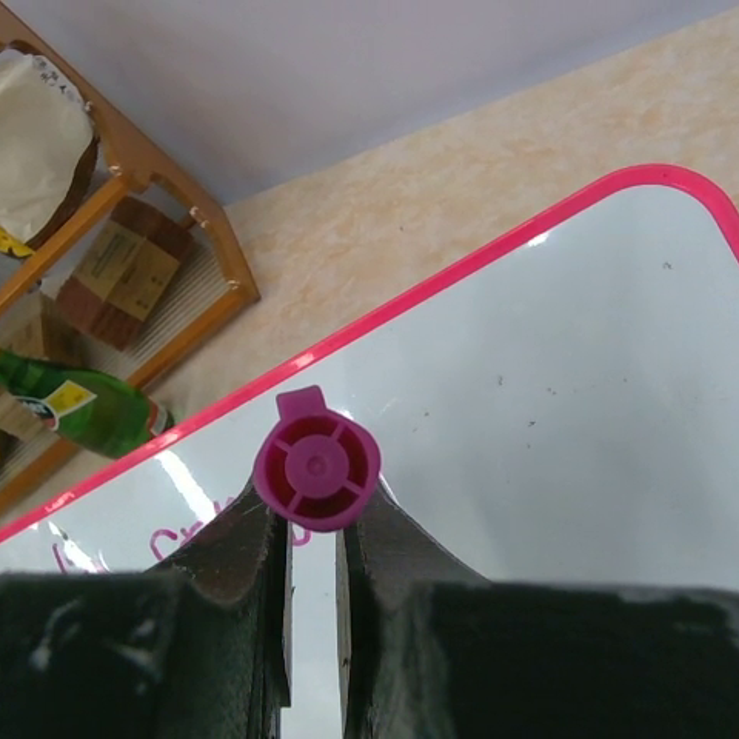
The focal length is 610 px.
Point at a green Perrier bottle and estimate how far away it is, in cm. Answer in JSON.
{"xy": [88, 407], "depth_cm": 50.0}
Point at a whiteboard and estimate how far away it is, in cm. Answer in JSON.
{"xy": [595, 404], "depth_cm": 18.7}
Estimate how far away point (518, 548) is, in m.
0.200
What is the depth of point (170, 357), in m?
0.601
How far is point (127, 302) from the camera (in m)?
0.623
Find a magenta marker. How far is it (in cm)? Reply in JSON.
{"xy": [317, 462], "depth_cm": 9.2}
